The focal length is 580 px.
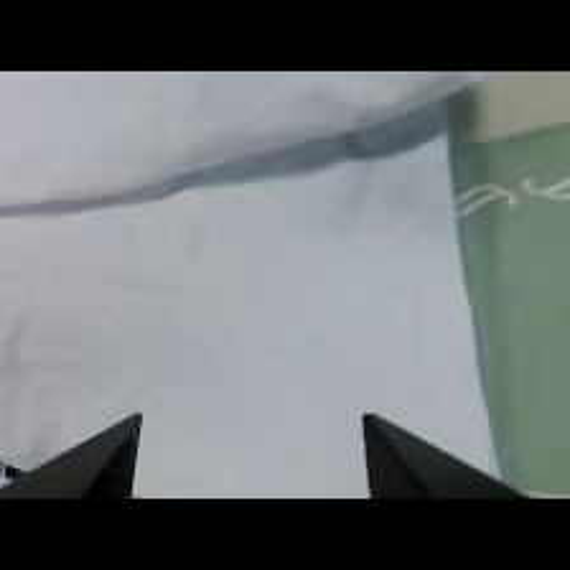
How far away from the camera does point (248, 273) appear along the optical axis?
0.277 metres

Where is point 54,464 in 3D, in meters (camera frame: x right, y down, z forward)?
(-0.049, 0.038, 0.150)

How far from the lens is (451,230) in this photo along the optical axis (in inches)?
8.43

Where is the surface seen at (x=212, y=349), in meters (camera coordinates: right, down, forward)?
(-0.019, 0.018, 0.309)

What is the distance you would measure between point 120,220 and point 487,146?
0.624 ft

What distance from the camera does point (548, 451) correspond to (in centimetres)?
22.4

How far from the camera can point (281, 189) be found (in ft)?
0.821

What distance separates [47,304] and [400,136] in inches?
10.25

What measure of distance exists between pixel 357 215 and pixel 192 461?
7.57 inches

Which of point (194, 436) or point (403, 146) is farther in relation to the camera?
point (194, 436)

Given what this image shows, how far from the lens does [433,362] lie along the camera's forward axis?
0.778 feet

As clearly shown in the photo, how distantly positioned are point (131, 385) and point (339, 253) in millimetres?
176

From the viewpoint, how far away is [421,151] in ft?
0.691

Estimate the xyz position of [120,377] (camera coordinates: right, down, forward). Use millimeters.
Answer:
(-79, 38, 365)

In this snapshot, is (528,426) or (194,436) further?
(194,436)

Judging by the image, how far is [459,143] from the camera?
0.202m

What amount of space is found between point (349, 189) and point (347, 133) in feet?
0.070

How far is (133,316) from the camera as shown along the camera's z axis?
33.8 centimetres

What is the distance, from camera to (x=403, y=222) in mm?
223

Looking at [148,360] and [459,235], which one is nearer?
[459,235]

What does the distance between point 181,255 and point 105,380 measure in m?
0.121
